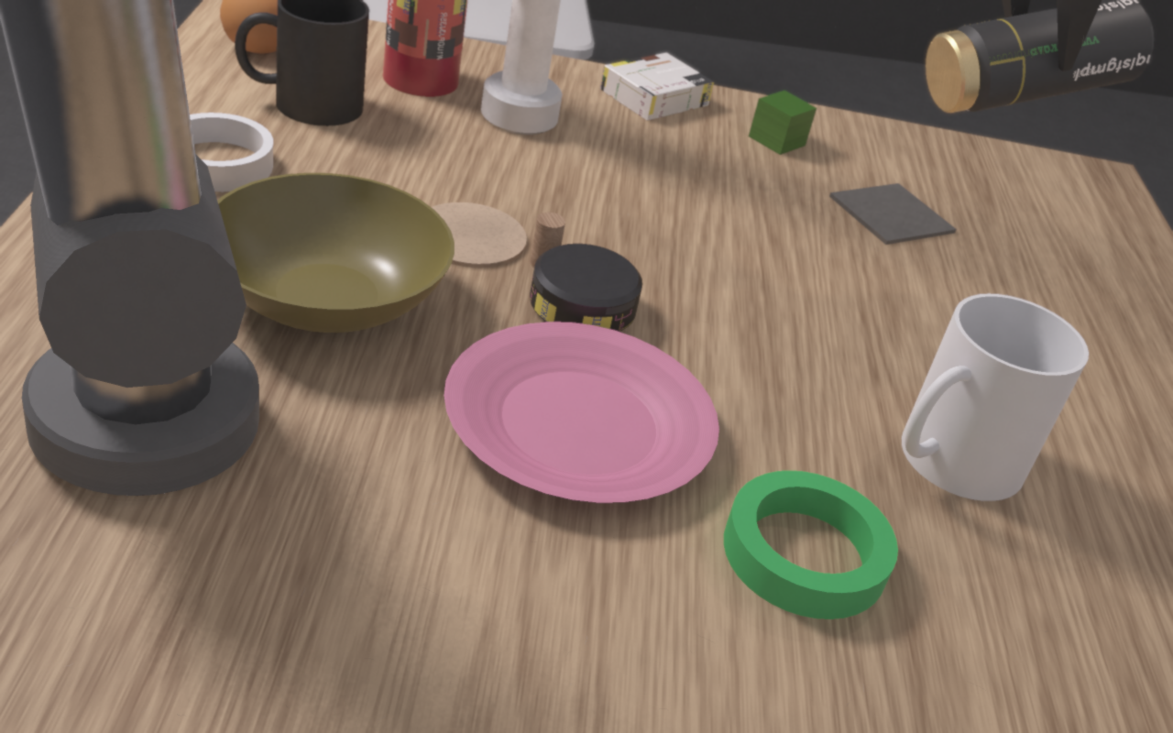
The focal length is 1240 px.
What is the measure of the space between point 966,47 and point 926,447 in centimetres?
27.8

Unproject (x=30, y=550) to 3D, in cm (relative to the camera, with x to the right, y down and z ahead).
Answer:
(-31.2, 10.3, 69.6)

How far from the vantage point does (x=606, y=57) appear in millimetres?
3352

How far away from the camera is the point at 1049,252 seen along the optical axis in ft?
3.871

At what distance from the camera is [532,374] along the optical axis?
2.921ft

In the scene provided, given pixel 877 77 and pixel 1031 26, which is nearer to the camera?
pixel 1031 26

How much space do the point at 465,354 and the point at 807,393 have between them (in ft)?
0.860

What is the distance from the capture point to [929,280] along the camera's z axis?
1100 millimetres

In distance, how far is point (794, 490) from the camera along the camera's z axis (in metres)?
0.814

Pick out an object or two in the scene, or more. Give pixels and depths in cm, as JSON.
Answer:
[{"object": "tile", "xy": [893, 213], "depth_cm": 117.8}, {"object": "cylinder", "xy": [546, 234], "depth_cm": 98.6}]

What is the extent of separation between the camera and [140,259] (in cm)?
65.2

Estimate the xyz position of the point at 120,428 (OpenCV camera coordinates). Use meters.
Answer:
(-0.276, 0.037, 0.734)

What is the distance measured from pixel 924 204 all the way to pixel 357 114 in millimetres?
550

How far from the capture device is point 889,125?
4.431 ft

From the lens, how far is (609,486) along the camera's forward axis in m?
0.799

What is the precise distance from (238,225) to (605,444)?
1.074 feet

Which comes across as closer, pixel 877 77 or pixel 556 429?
pixel 556 429

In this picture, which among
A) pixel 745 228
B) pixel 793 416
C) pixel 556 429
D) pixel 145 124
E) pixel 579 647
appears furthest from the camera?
pixel 745 228
